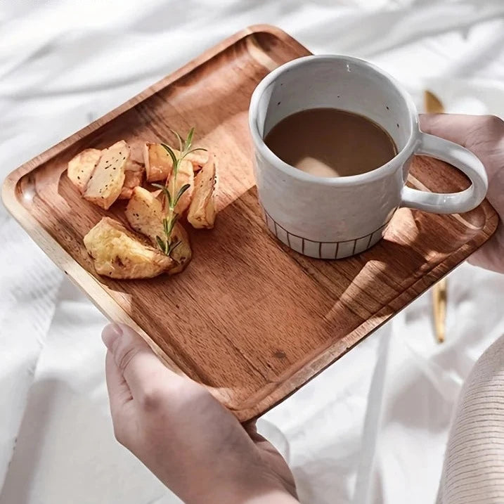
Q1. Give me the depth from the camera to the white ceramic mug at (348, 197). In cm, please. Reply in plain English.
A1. The depth is 63.5 centimetres.

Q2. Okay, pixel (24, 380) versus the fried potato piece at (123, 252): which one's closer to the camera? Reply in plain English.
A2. The fried potato piece at (123, 252), it seems.

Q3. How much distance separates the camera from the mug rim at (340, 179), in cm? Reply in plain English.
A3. About 62.5 centimetres.

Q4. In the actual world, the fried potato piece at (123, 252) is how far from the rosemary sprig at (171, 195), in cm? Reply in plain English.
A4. My estimate is 4.9 centimetres.

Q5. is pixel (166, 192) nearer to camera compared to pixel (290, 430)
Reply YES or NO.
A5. YES

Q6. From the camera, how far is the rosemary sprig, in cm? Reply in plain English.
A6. Depth: 69.5 centimetres.

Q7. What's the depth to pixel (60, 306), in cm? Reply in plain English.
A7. 82.7 centimetres.

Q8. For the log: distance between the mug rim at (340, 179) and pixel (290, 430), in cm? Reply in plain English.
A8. Just about 24.0 centimetres.

